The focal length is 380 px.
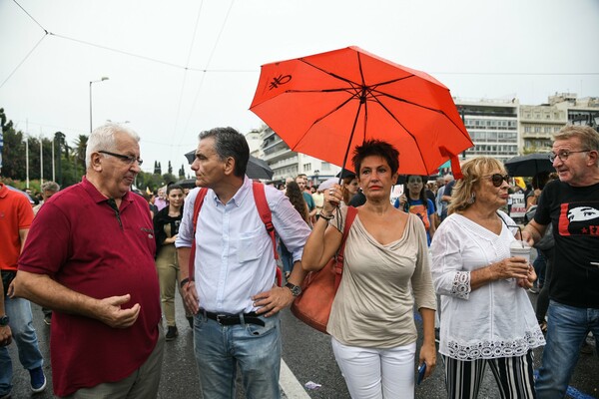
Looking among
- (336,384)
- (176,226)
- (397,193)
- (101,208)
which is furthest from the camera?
(397,193)

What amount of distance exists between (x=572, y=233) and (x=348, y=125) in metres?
1.77

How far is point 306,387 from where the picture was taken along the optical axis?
356 cm

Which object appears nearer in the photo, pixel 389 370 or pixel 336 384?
pixel 389 370

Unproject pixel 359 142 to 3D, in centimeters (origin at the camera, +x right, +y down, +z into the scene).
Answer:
(43, -41, 271)

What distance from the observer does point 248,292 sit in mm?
2199

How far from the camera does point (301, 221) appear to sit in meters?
2.41

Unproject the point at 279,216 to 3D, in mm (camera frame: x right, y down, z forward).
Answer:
(-127, 108, 2361)

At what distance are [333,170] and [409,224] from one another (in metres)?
74.2

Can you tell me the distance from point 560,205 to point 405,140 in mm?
1275

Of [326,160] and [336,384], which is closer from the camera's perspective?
[326,160]

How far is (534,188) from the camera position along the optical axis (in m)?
8.15

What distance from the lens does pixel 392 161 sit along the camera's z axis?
2.35m

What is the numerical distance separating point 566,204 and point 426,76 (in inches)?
60.1

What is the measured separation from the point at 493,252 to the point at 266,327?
1.50 meters

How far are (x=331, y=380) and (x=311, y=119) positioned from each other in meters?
2.54

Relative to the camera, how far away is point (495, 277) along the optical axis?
2.30 m

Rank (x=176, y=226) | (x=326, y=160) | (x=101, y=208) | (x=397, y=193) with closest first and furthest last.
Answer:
(x=101, y=208) → (x=326, y=160) → (x=176, y=226) → (x=397, y=193)

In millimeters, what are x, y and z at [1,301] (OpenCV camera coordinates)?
(-2201, 756, 2816)

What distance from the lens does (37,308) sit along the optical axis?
262 inches

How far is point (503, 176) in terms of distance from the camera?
8.21 feet

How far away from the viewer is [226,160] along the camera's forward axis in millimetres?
2303

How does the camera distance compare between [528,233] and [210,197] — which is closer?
[210,197]
